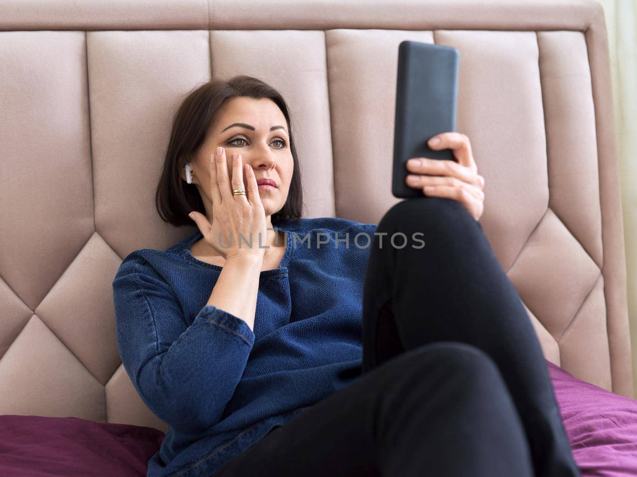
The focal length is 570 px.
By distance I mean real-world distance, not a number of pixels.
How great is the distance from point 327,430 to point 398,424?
0.10 metres

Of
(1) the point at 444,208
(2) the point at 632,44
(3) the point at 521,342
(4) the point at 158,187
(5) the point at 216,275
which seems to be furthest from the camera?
(2) the point at 632,44

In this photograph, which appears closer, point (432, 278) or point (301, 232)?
point (432, 278)

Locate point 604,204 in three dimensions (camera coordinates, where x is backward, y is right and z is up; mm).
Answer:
(-1408, 712, 86)

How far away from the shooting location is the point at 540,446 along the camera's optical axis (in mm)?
583

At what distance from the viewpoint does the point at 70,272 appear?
121 centimetres

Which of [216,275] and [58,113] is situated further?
[58,113]

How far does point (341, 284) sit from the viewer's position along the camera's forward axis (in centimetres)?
106

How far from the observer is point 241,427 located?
0.85 meters

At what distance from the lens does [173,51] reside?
4.23ft

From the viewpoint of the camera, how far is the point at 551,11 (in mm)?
1417

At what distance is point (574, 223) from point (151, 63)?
1068 mm

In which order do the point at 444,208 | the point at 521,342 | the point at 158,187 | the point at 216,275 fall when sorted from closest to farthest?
the point at 521,342 < the point at 444,208 < the point at 216,275 < the point at 158,187

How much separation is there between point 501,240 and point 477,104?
33cm

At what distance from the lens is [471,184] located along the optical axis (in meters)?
0.82

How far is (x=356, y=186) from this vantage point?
1.33m

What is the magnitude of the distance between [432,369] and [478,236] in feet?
0.77

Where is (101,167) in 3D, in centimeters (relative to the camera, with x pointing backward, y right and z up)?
(-124, -47, 16)

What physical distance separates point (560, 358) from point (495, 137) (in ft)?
1.84

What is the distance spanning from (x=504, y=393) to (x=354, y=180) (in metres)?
0.87

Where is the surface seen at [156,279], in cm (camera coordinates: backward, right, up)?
(-101, -29, -7)

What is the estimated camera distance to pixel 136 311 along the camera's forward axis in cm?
94

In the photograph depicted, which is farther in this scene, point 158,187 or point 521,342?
point 158,187
